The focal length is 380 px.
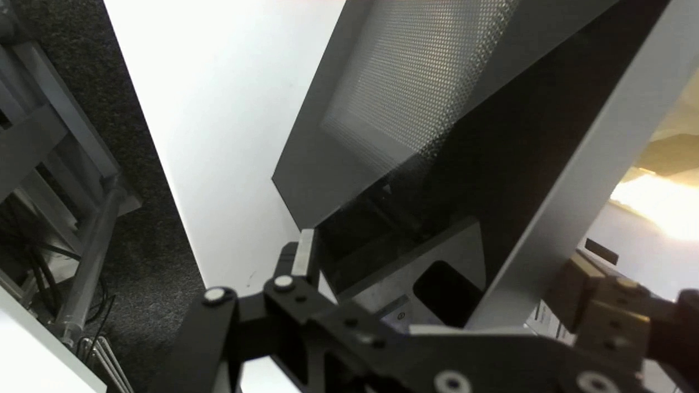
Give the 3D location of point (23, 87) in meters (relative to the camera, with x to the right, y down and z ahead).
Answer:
(-0.804, -0.269, 0.929)

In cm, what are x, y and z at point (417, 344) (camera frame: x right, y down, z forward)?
(1.5, 3.2, 8.3)

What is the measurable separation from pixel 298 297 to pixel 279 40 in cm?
25.3

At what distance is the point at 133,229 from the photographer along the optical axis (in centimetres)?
123.6

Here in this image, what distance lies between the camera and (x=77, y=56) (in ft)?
3.273

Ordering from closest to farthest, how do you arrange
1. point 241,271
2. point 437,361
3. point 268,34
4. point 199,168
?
1. point 437,361
2. point 268,34
3. point 199,168
4. point 241,271

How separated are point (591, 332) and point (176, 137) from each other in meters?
0.305

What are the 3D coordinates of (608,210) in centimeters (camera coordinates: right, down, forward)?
(18.7, 1.0, 27.6)

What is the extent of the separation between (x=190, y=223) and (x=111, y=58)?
3.083ft

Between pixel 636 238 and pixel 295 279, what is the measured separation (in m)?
0.254

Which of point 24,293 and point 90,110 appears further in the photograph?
point 90,110

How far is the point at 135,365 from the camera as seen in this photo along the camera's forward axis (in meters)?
1.451

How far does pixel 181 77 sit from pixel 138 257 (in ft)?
3.903

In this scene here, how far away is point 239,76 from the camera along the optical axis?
30.5 cm

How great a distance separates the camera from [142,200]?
1.166 m

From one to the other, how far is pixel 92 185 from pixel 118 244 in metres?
0.260

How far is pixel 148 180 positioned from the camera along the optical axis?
1191 mm

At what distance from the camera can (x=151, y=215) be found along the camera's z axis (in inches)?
48.81

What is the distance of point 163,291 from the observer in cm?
136.8

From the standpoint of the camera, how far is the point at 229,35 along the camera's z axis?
0.291 m

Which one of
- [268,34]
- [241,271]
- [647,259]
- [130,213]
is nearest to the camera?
[647,259]

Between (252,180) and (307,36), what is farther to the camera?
(252,180)

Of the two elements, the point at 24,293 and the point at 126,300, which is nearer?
the point at 24,293
